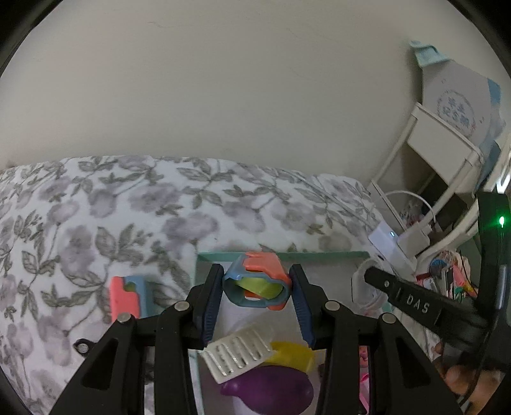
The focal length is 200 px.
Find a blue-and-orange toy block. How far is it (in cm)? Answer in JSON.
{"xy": [263, 265], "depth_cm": 11.4}
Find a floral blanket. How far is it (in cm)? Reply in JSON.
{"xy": [96, 200], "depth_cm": 21.7}
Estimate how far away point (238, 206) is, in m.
0.282
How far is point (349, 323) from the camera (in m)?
0.065
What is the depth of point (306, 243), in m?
0.271
